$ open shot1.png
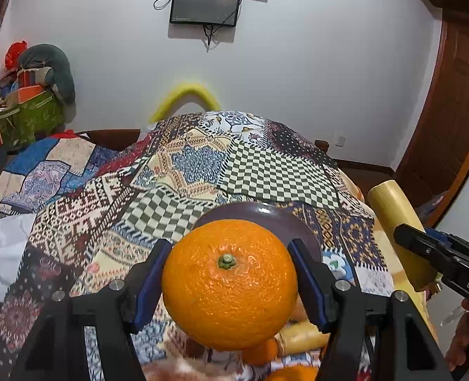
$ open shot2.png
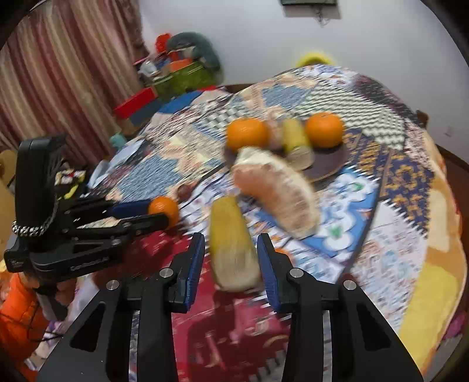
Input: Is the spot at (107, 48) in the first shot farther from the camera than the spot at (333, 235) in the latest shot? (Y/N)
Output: Y
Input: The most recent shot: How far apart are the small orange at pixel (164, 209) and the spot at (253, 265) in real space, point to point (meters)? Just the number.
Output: 0.109
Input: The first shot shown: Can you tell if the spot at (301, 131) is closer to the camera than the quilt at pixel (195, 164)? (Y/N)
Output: N
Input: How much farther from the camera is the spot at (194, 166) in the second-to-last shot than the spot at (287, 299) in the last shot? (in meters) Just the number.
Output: 0.390
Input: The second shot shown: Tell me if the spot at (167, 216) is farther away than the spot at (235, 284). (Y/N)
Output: Y
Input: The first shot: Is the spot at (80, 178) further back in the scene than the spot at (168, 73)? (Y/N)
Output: N
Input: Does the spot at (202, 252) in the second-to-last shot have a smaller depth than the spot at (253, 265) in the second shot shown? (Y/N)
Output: Y
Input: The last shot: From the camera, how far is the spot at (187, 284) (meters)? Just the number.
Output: 0.072
